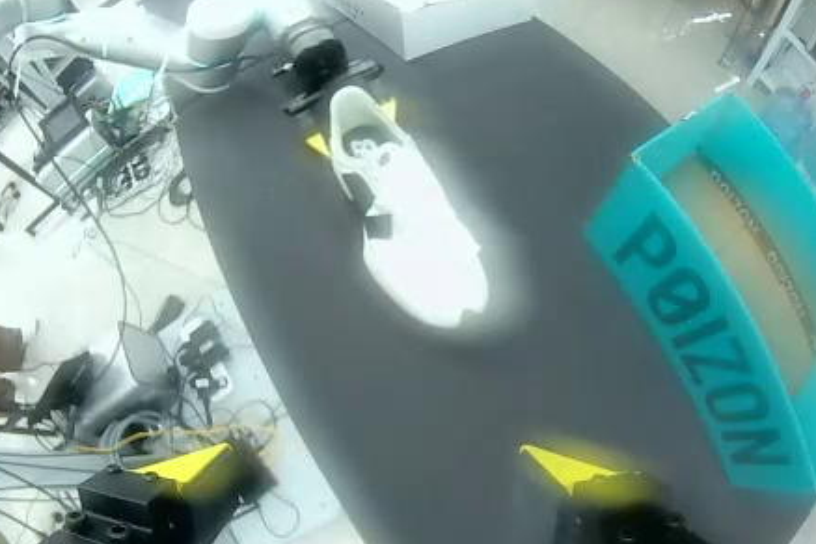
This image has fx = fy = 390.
The sneaker near column 403, row 213 appears at a camera distance of 0.374 m.
The span of the sneaker near column 403, row 213 from edge to edge is 0.093 m.
